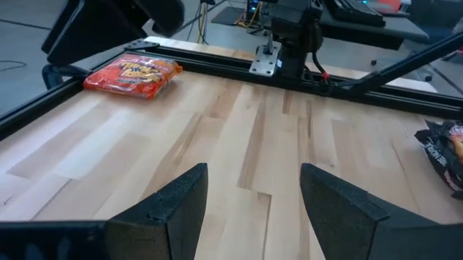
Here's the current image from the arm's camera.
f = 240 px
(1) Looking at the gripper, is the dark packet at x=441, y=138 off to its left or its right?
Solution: Pretty sure it's right.
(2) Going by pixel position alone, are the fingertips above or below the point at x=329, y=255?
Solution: The fingertips appear above the point at x=329, y=255 in the camera image.
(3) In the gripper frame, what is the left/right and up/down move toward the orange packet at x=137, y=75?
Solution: The offset is 18 centimetres to the left and 1 centimetre up.
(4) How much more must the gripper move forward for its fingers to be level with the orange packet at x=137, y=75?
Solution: 33 centimetres ahead.
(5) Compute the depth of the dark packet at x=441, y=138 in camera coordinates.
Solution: Roughly 32 centimetres.
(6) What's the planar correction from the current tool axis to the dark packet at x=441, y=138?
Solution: In the tool frame, pointing the fingers straight at the dark packet at x=441, y=138 calls for a shift of 28 centimetres to the right and 6 centimetres down.
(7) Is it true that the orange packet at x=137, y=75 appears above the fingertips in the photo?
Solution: Yes.
